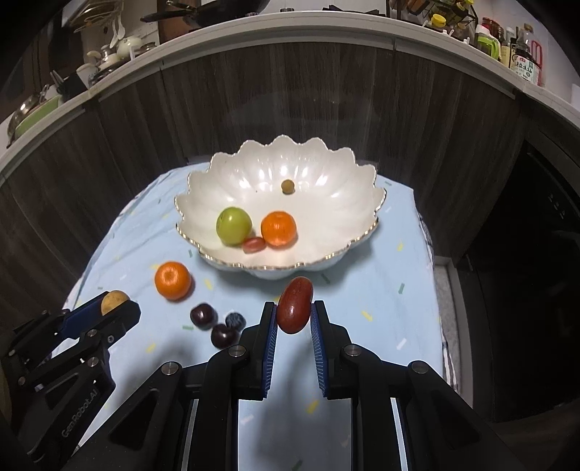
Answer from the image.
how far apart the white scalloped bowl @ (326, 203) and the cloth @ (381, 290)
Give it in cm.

16.4 centimeters

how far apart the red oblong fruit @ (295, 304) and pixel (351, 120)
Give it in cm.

50.2 centimeters

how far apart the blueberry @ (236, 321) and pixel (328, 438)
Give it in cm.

15.2 centimeters

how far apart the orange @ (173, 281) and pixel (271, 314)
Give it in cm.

18.3 centimeters

